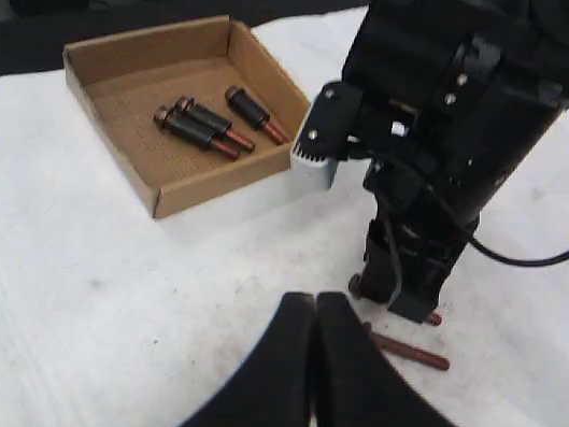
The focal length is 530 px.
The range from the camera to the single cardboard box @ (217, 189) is forty-one centimetres.
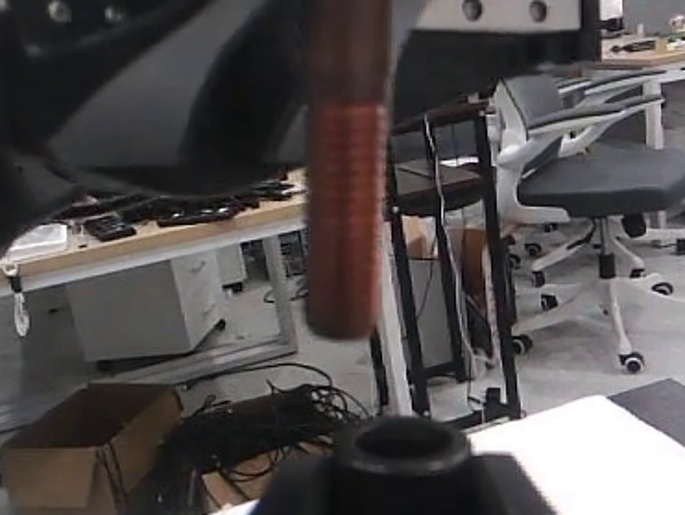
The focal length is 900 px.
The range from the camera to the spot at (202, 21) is eleven centimetres.
